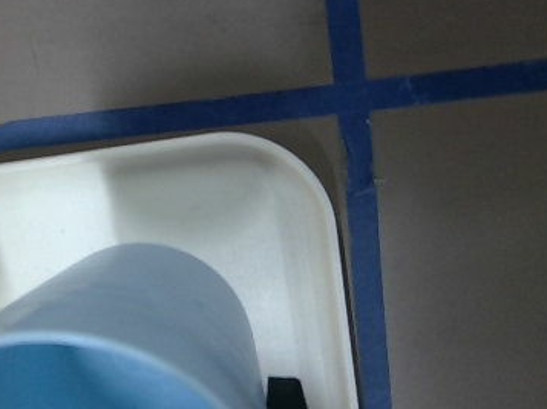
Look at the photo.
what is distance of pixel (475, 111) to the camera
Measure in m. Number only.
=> 0.239
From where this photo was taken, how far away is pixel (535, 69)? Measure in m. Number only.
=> 0.233
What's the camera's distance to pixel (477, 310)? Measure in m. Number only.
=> 0.266
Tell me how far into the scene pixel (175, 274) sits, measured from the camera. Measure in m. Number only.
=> 0.200
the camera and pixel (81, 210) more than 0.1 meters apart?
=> Yes
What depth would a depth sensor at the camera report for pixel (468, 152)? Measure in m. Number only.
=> 0.244
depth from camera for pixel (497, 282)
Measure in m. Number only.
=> 0.261
